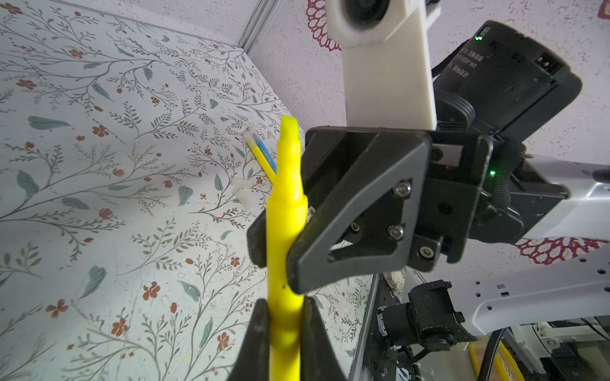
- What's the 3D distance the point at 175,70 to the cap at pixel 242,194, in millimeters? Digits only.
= 265
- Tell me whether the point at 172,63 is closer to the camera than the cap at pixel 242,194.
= no
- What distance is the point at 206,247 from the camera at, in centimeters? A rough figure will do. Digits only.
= 28
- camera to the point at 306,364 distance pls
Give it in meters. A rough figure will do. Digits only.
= 0.06
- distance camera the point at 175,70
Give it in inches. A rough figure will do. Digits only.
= 16
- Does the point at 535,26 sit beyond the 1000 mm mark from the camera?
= no
